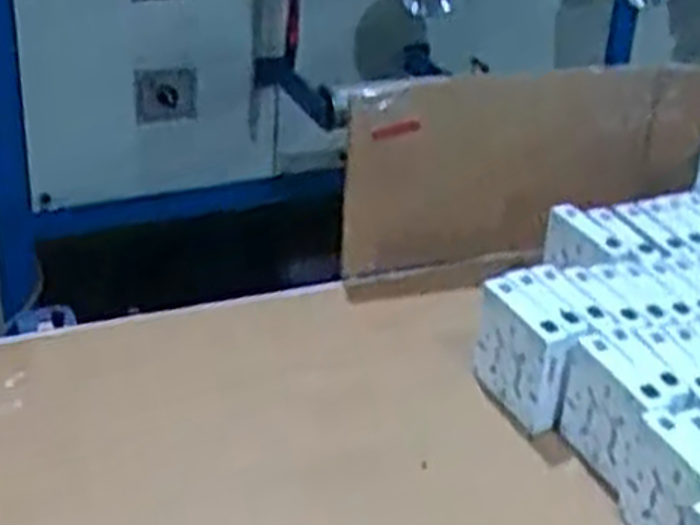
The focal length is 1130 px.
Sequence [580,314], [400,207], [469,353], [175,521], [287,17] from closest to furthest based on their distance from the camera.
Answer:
1. [175,521]
2. [580,314]
3. [469,353]
4. [400,207]
5. [287,17]

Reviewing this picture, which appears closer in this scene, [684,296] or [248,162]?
[684,296]

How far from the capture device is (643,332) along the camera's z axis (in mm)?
808

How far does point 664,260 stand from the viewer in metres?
0.898

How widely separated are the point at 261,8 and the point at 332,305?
0.803 meters

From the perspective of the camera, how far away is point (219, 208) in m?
1.753

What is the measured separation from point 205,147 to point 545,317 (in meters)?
1.038

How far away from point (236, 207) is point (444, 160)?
2.663 ft

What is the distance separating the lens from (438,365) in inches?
35.76

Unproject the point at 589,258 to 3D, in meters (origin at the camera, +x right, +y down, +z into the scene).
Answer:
(0.195, -0.003, 0.915)

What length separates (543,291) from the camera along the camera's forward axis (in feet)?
2.784

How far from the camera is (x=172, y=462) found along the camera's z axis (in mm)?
794

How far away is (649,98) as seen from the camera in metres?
1.009

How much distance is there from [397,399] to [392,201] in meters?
0.204

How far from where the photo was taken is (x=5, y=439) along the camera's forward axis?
2.686 feet

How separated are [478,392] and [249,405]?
6.96 inches

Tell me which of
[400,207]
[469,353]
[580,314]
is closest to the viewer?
[580,314]

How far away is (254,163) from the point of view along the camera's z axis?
171.8 centimetres

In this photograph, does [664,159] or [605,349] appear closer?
[605,349]

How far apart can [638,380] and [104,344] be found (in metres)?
0.420

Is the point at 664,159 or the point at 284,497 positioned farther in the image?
the point at 664,159

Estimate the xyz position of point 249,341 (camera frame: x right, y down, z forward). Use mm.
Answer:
(-82, 65, 934)

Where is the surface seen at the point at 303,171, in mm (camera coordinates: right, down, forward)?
(-69, -137, 1698)
